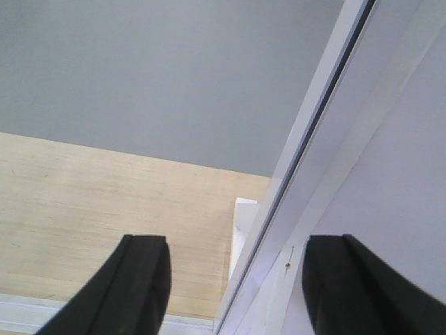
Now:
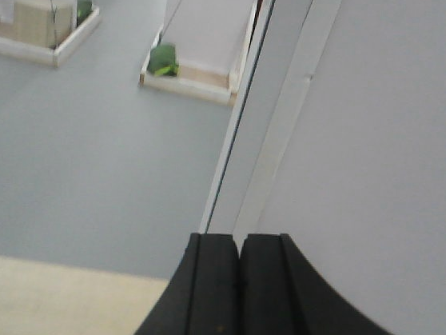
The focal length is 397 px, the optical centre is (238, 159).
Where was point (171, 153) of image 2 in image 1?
[231, 52]
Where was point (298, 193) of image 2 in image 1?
[425, 123]
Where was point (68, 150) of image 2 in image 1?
[127, 47]
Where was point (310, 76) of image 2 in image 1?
out of view
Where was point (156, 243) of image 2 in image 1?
[219, 147]
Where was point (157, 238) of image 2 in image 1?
[219, 142]
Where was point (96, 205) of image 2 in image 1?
[158, 107]
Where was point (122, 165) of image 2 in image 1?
[182, 64]
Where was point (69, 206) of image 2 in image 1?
[133, 107]
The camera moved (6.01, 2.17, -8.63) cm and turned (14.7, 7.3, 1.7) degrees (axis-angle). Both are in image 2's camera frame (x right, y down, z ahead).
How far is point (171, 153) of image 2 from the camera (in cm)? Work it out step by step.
In image 1: (231, 52)
Lens distortion: small
Without the rotation = (231, 52) rotated by (-14.7, -7.3, -1.7) degrees = (179, 157)
Shift in x = 179 − 171 = 8 px, too small to triangulate
Depth by eye ≈ 231.8 cm
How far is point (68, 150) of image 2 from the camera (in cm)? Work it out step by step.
In image 1: (127, 47)
Lens distortion: small
Without the rotation = (127, 47) rotated by (-14.7, -7.3, -1.7) degrees = (73, 153)
Shift in x = 73 − 68 = 5 px, too small to triangulate
Depth by eye ≈ 213.3 cm
